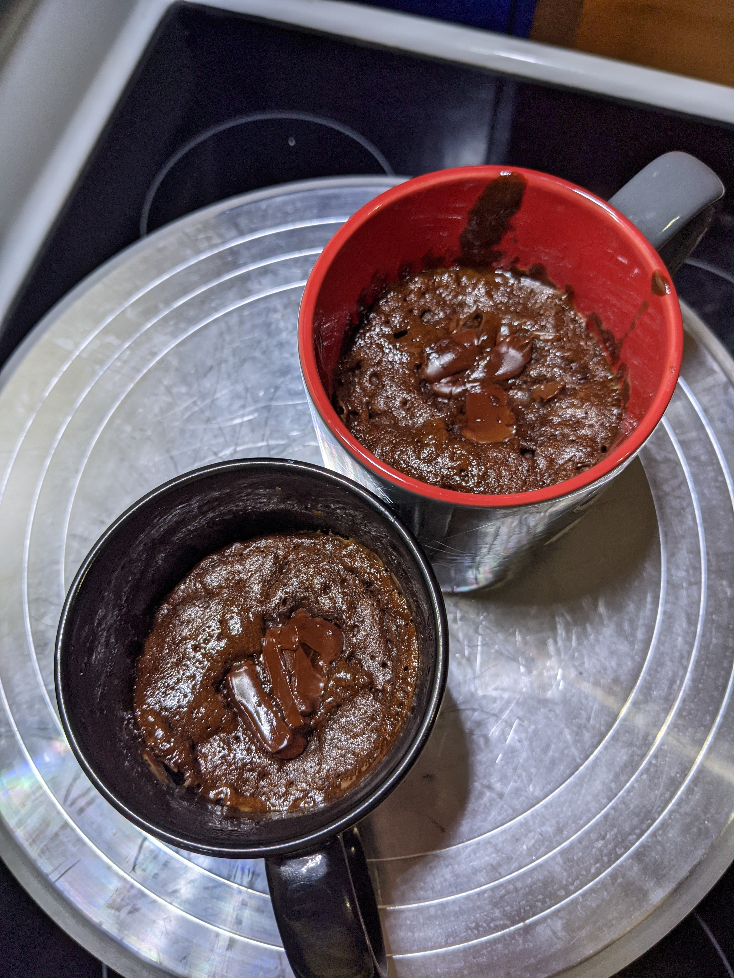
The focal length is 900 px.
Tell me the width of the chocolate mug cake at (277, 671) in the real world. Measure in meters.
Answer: 0.071 meters or so.
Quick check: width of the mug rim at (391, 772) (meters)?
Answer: Looks like 0.080 meters.
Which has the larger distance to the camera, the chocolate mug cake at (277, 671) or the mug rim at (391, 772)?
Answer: The more distant is the chocolate mug cake.
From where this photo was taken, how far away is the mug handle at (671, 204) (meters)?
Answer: 0.209 meters or so.
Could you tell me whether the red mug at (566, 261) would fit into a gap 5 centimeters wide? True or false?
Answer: False.
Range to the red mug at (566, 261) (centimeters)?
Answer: 22.5 centimeters.
